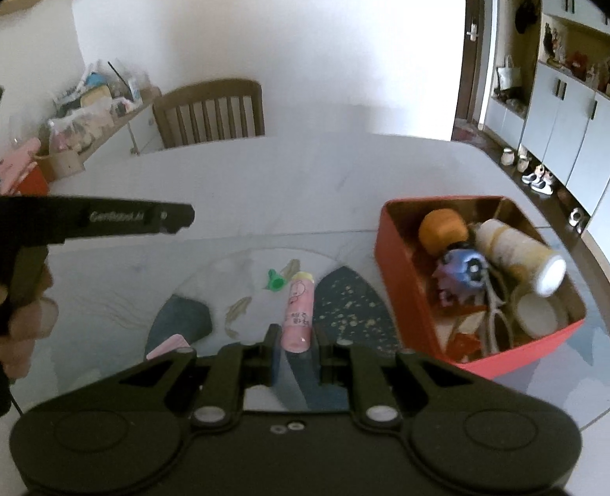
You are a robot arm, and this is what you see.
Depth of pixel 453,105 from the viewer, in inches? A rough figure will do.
43 inches
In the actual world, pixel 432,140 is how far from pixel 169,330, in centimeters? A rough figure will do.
58 centimeters
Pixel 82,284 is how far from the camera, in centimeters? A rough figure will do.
31 centimeters
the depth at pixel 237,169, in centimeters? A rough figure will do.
47 centimeters
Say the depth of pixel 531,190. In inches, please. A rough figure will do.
68 inches
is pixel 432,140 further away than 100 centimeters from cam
no
